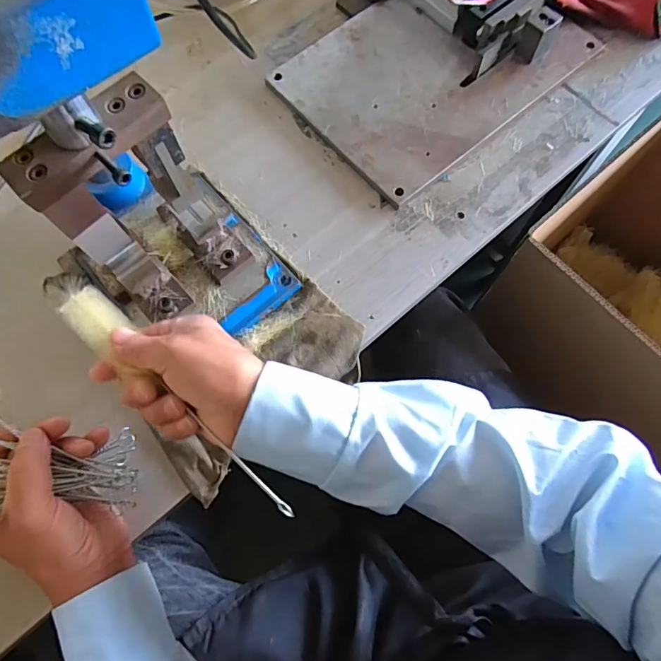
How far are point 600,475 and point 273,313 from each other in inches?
11.45

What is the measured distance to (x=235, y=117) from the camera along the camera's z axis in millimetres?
531

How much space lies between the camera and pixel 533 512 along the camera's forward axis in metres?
0.292

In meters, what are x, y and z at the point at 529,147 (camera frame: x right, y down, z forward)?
(0.214, -0.197, 0.505)

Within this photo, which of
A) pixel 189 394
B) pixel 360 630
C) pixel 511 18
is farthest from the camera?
pixel 511 18

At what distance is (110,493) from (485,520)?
29.4 centimetres

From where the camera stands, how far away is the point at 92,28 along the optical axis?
0.190 metres

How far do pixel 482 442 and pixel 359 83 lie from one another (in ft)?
1.368

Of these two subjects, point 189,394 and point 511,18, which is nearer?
point 189,394

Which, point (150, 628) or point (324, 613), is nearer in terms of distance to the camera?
point (150, 628)

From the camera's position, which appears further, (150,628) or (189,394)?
(150,628)

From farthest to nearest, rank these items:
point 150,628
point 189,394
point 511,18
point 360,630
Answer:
point 511,18 → point 360,630 → point 150,628 → point 189,394

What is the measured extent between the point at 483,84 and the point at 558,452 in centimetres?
41.4

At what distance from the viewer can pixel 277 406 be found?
0.988ft

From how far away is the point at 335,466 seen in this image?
310 millimetres

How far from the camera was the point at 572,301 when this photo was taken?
1.640 feet

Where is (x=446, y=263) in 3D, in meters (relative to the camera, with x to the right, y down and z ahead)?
(0.114, -0.066, 0.462)

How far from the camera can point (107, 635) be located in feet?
1.049

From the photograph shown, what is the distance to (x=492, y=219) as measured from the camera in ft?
1.560

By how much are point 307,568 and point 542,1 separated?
2.193 ft

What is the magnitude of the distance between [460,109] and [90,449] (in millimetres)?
487

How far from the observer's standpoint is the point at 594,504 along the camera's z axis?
277 mm

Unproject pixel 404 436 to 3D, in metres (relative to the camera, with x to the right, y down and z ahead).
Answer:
(0.048, 0.069, 0.307)
